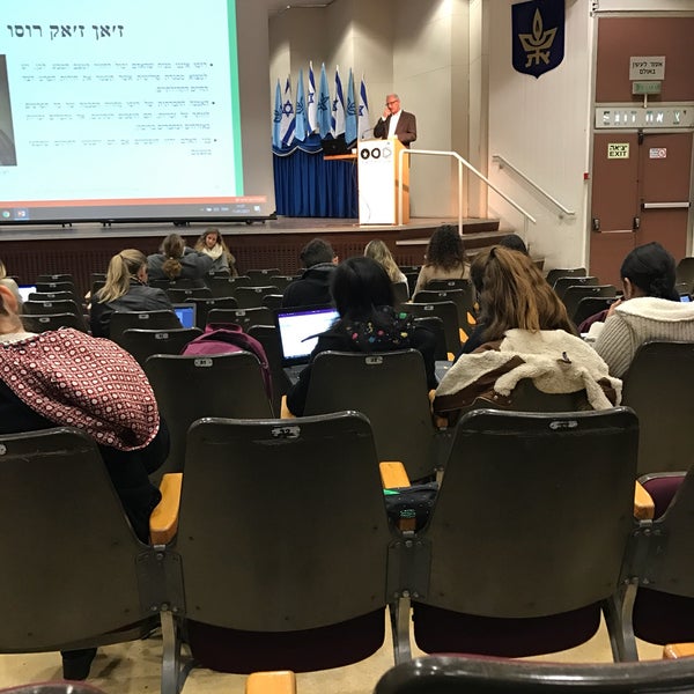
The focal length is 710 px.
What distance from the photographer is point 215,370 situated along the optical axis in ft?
7.77

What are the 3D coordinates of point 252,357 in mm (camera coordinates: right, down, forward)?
(-316, 37, 2373)

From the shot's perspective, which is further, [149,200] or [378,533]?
[149,200]

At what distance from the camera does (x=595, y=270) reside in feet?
30.2

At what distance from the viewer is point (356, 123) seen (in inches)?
483

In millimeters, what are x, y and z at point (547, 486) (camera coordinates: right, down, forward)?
(409, 284, 1445)

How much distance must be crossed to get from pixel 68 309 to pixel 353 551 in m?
3.63

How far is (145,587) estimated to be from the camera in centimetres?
154

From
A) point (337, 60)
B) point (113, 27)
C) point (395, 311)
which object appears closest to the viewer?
point (395, 311)

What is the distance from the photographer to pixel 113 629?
60.5 inches

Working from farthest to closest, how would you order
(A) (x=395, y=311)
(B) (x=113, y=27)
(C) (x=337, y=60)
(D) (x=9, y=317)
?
(C) (x=337, y=60) > (B) (x=113, y=27) > (A) (x=395, y=311) > (D) (x=9, y=317)

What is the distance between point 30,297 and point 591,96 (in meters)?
6.98

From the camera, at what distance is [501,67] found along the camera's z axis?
32.9ft

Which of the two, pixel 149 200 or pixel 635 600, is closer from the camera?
pixel 635 600

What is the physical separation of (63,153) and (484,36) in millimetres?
6123

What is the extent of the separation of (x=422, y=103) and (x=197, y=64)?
14.5 feet

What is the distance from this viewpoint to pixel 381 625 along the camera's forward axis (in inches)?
62.7

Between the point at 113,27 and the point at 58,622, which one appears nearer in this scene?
the point at 58,622

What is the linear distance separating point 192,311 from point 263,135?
16.7 ft

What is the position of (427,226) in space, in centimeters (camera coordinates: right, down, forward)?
(103, -155, 909)

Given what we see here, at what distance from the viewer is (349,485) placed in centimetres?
144

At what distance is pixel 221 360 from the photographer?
235 cm

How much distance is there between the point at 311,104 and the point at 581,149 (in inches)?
232
